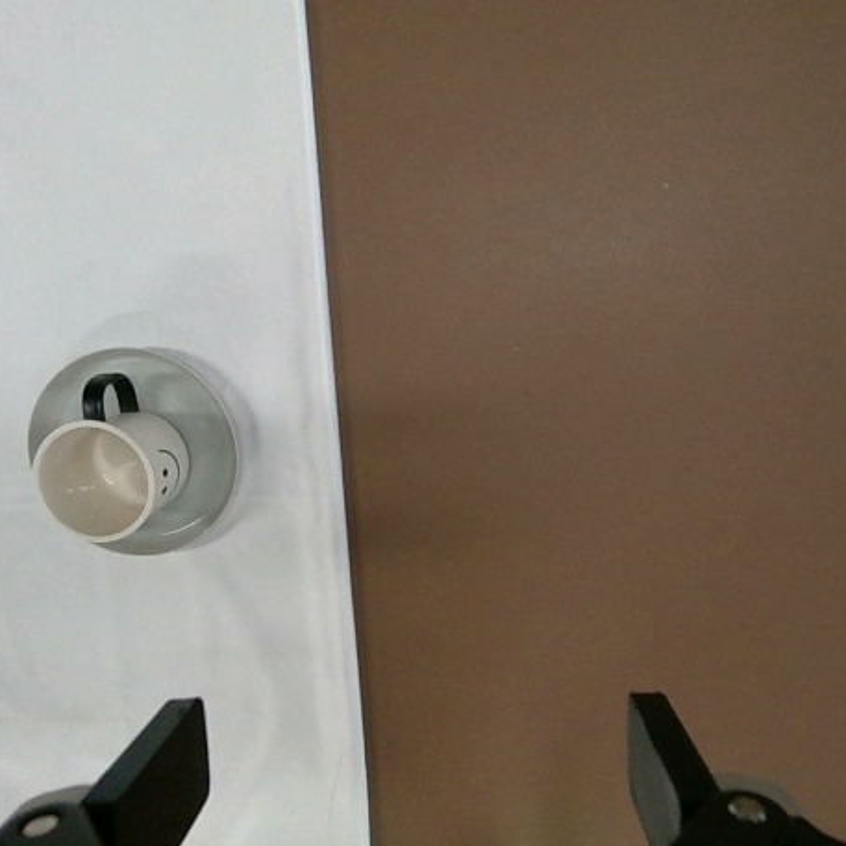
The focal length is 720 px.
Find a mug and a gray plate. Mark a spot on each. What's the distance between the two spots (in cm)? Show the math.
Mug: at (104, 471), depth ≈ 63.5 cm
Gray plate: at (171, 393), depth ≈ 62.1 cm
Offset in the image plane ≈ 9.5 cm
Depth offset = 63.5 - 62.1 = 1.4 cm
Distance = sqrt(offset in the image plane^2 + depth offset^2) = sqrt(9.5^2 + 1.4^2) = 9.6 cm
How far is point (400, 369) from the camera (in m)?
0.619
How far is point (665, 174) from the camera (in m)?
0.582
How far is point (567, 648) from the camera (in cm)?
66.5
